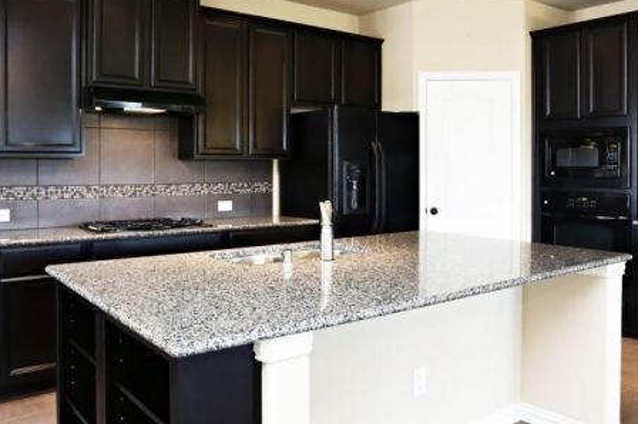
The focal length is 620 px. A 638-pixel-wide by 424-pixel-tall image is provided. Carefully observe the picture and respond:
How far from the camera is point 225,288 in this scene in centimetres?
204

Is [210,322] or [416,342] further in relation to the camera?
[416,342]

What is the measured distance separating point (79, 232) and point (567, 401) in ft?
9.24

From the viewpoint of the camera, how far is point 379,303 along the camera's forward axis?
1.82m

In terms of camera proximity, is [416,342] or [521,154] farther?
[521,154]

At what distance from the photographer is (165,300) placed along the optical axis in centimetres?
185

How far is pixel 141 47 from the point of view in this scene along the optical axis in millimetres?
3898

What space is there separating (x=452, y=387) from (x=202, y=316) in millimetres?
1505

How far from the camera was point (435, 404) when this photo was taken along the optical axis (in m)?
2.70

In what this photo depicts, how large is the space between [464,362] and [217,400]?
1.59 m

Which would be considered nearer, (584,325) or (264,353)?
(264,353)

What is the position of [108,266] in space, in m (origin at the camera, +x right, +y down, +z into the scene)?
(-0.81, 0.21, 2.46)

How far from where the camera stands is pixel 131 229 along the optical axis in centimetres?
382

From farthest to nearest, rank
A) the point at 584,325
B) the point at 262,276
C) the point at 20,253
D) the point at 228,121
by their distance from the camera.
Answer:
the point at 228,121 → the point at 20,253 → the point at 584,325 → the point at 262,276

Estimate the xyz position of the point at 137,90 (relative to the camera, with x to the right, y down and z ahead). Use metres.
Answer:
(-1.12, -0.76, 3.89)

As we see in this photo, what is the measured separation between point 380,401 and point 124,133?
2745 mm

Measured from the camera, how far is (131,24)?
3850 millimetres

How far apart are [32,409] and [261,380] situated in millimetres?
2313

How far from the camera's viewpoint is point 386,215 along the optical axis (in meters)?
4.81

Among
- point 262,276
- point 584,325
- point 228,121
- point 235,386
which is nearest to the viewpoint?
point 235,386

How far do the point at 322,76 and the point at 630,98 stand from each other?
2284 millimetres

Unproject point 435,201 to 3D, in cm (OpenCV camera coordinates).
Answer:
(95, -9, 508)

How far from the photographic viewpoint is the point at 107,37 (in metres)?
3.78
